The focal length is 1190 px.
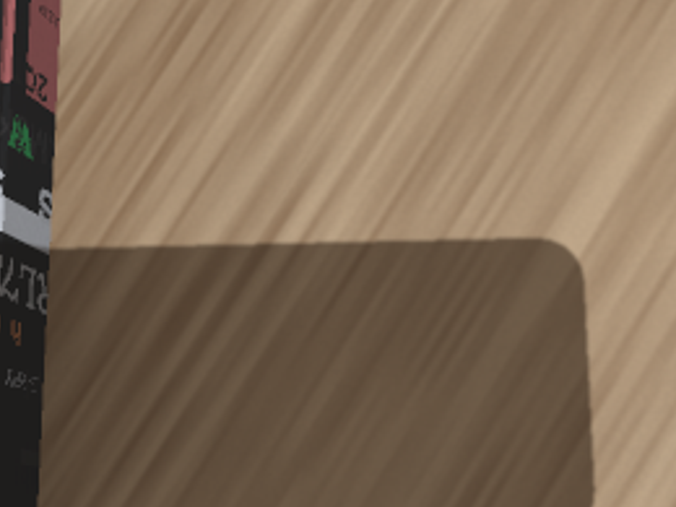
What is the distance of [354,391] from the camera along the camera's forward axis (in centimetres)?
14.8

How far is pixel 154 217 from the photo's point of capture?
0.162 m

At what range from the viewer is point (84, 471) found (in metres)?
0.155

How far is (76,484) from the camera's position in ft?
0.510

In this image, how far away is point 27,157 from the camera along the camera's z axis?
0.533 ft

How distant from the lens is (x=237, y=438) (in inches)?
5.93
